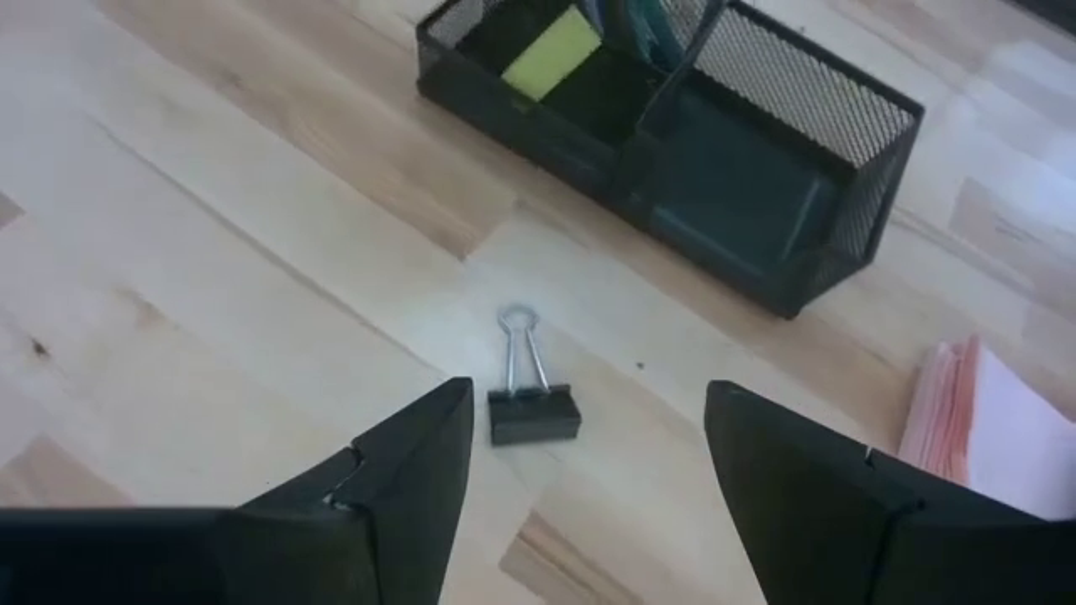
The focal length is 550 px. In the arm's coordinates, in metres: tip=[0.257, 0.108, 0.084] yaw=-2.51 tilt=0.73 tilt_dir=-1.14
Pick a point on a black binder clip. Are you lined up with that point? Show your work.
Black binder clip: pixel (535, 405)
Where the gripper would land if lowered straight down: (518, 450)
Offset right in the picture ≈ 0.005 m
Offset up in the picture ≈ 0.016 m
Picture right, in the arm's axes = (cos(yaw), sin(yaw)) = (cos(-2.51), sin(-2.51)) = (-0.807, -0.590)
Picture up, in the arm's axes = (-sin(yaw), cos(yaw)) = (0.590, -0.807)
Move = offset right × picture right + offset up × picture up = 0.005 × (-0.807, -0.590) + 0.016 × (0.590, -0.807) = (0.005, -0.016) m
New position = tip + move = (0.257, 0.108) + (0.005, -0.016) = (0.262, 0.092) m
Length of the move = √(0.005² + (-0.016)²) = 0.017 m
Lined up (within 0.02 m)? 0.017 < 0.02, so yes
